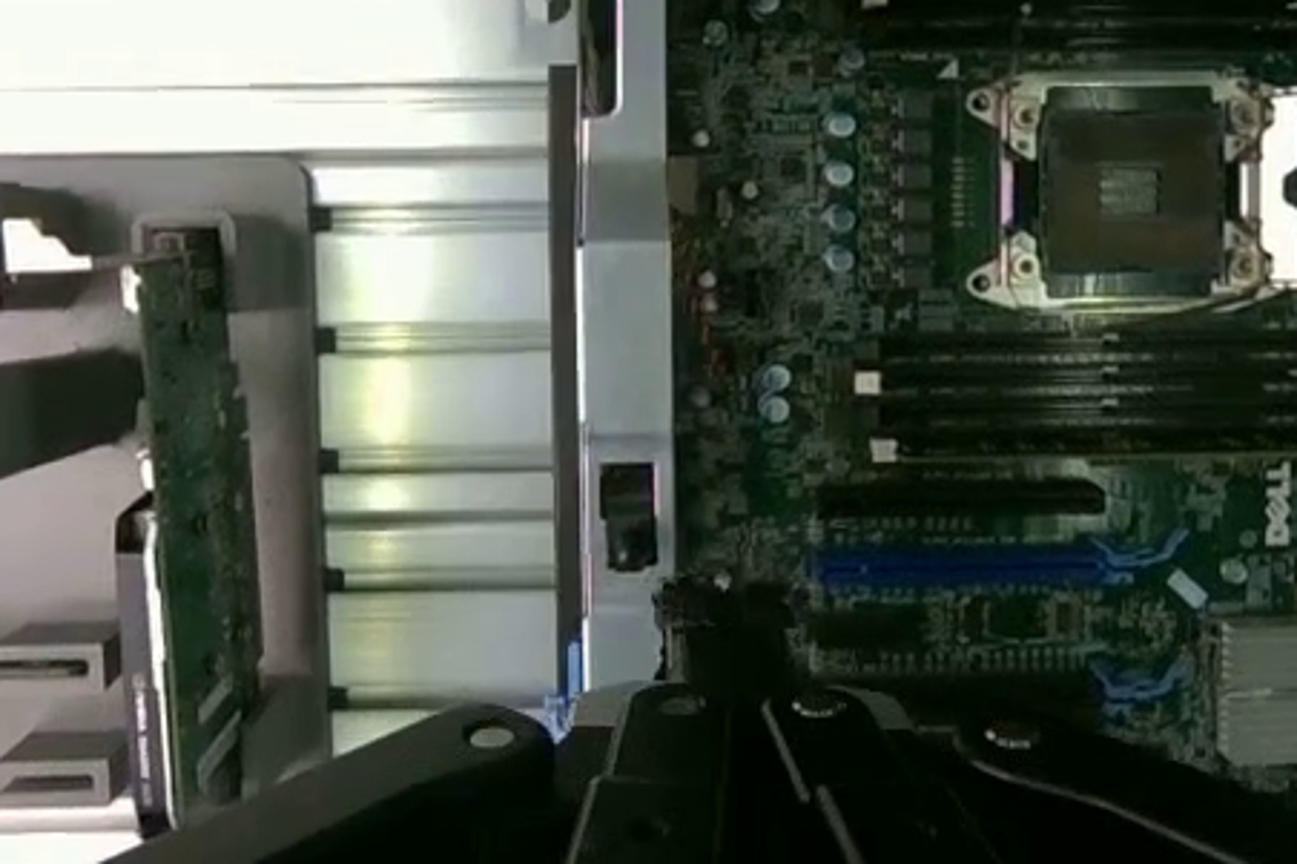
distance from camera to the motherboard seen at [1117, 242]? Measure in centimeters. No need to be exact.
35cm
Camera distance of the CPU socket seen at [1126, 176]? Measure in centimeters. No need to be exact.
35cm
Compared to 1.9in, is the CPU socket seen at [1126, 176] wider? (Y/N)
Y
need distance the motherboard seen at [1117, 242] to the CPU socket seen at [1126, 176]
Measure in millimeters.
21mm
